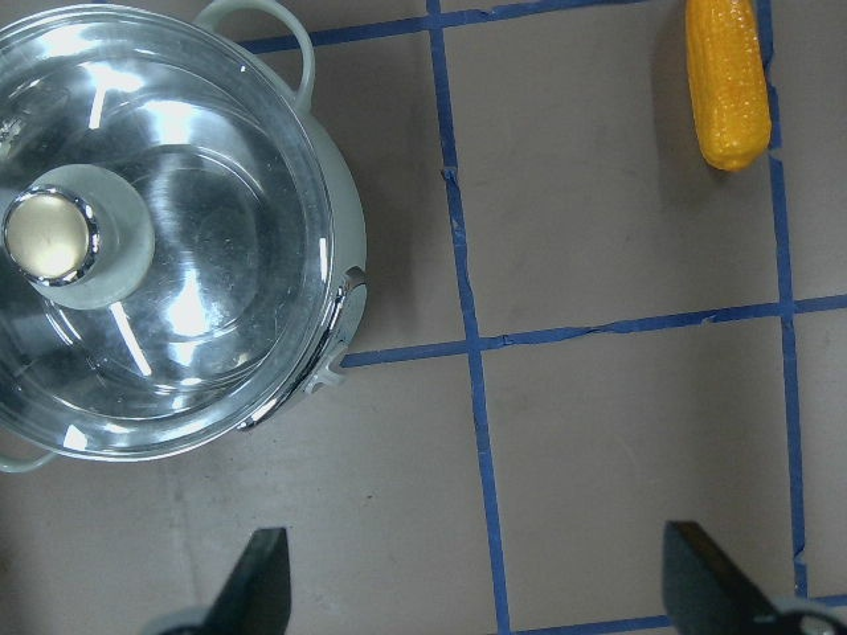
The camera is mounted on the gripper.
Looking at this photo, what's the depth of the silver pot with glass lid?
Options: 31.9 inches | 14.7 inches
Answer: 14.7 inches
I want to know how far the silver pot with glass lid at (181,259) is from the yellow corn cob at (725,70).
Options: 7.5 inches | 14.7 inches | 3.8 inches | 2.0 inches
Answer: 14.7 inches
